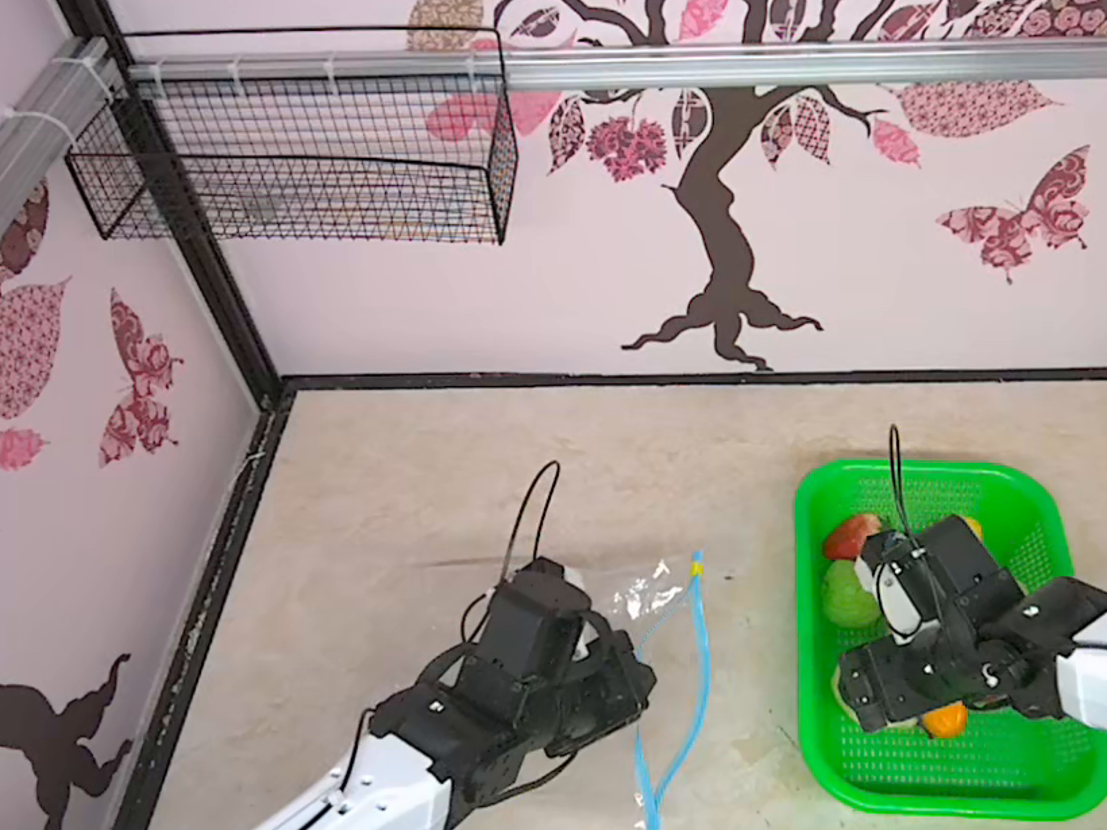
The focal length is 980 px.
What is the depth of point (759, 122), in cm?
102.5
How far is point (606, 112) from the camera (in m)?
1.017
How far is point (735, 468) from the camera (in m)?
1.154
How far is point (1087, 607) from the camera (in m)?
0.618
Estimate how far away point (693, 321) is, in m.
1.228
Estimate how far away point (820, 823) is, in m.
0.888
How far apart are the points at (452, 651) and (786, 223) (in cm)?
67.6
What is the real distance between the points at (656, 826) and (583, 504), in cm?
44.5
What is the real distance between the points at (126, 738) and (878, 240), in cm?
96.6
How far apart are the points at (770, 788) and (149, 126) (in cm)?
88.2
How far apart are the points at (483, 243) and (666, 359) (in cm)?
39.4
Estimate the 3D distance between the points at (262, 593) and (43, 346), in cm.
32.5
